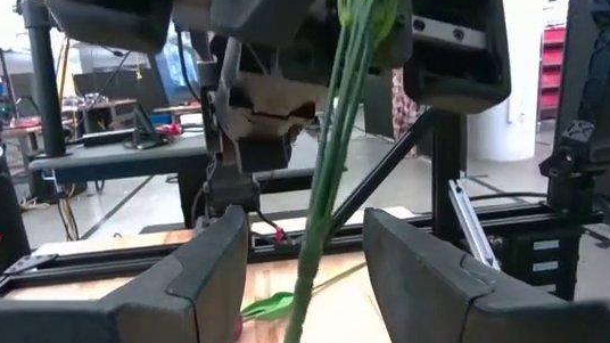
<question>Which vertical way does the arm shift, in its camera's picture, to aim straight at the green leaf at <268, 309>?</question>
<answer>down</answer>
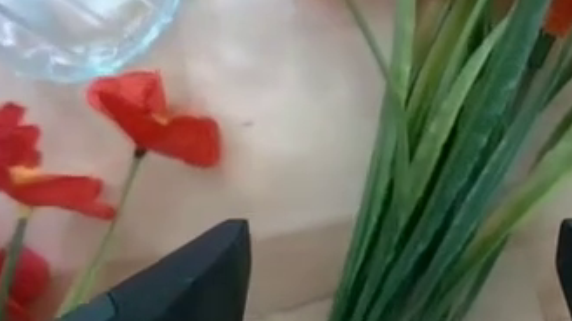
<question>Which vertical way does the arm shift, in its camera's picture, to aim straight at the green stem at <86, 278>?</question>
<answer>down</answer>
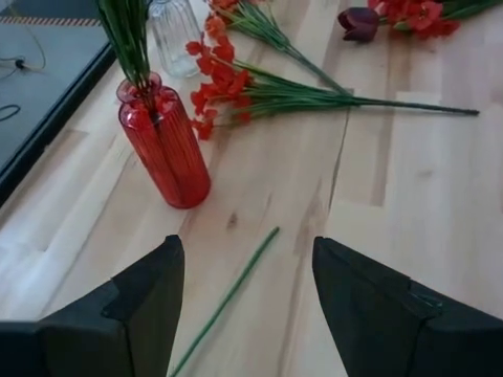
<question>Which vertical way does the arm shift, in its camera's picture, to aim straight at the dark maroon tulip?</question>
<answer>up</answer>
